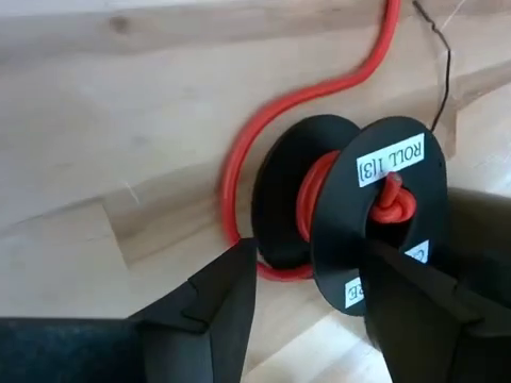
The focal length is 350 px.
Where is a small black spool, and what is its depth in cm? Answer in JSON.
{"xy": [324, 133], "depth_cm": 13.2}
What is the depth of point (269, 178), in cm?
12.2
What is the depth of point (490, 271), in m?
0.136
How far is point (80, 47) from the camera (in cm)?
8.3
